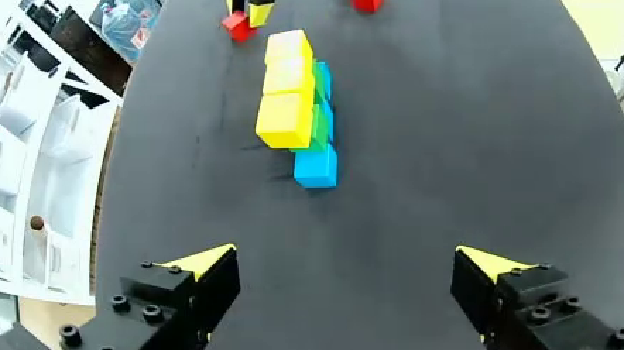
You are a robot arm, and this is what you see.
**Question:** gripper aperture needed for the yellow cube at pixel (x=284, y=113), in millimeters?
**Answer:** 39 mm

**Question:** Is it the blue cube at pixel (x=316, y=167) or the yellow cube at pixel (x=284, y=113) that's closer to the camera?
**Answer:** The yellow cube

**Question:** Work out how far the yellow cube at pixel (x=284, y=113) is from the blue cube at pixel (x=316, y=167). Answer in millimeters.
**Answer:** 61 mm

